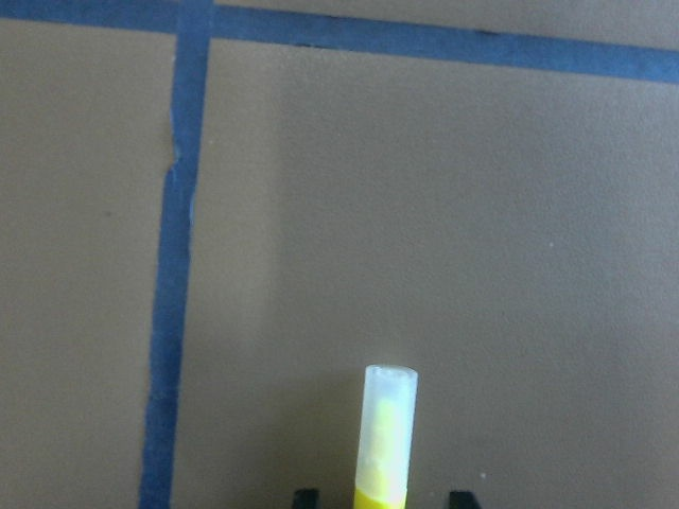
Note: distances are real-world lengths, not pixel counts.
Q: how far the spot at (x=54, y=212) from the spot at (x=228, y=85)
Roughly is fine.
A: 0.07 metres
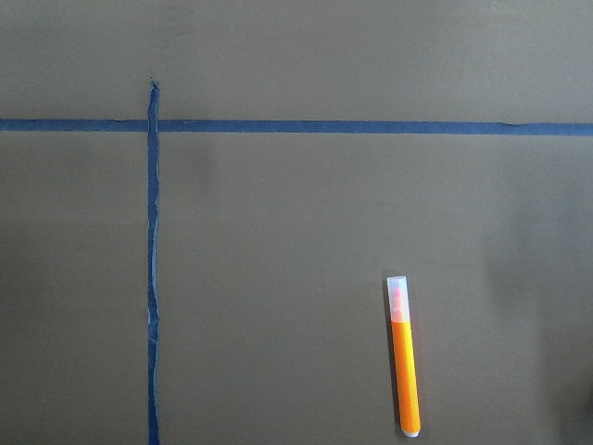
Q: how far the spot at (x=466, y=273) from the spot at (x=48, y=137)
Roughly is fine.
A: 0.37 metres
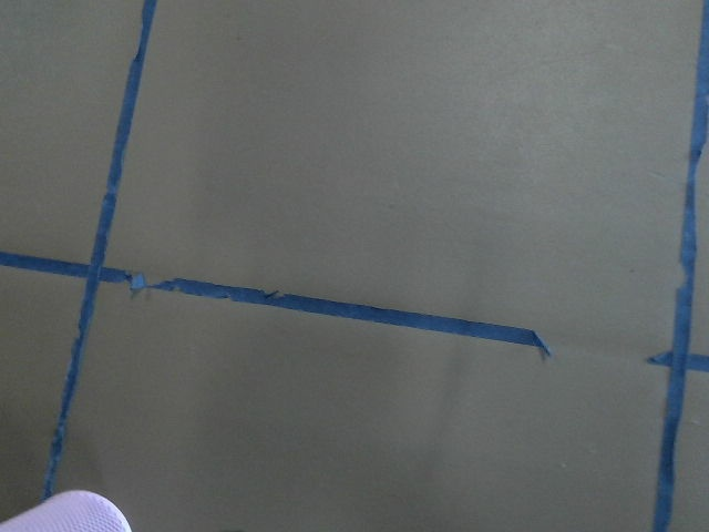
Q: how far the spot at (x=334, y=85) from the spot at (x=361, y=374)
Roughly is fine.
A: 0.20 metres
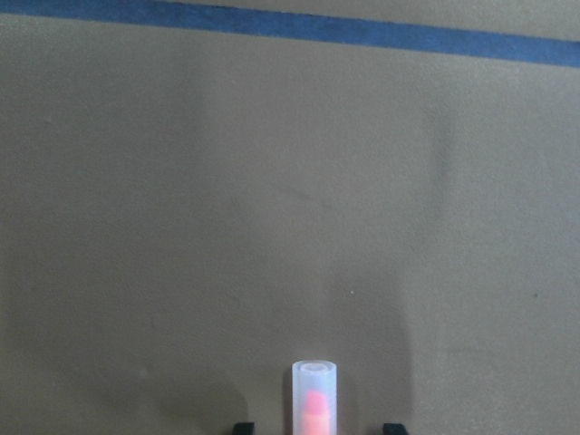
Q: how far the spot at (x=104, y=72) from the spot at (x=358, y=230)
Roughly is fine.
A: 0.12 metres
